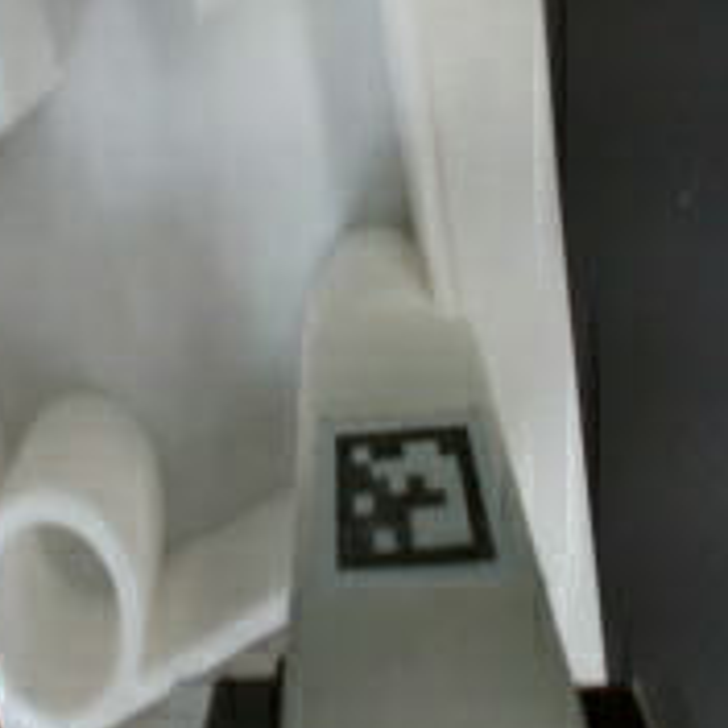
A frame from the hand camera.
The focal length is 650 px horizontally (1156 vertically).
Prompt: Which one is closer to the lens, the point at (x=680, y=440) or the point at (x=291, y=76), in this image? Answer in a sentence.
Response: Weighing the point at (x=680, y=440) against the point at (x=291, y=76) for camera distance, the nearer is the point at (x=291, y=76).

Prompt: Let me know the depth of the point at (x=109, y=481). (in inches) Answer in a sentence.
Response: From the look of it, the point at (x=109, y=481) is 5.3 inches from the camera.

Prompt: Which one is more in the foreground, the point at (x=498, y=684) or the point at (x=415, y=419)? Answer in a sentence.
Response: Between the point at (x=498, y=684) and the point at (x=415, y=419), the one closer to the camera is the point at (x=498, y=684).

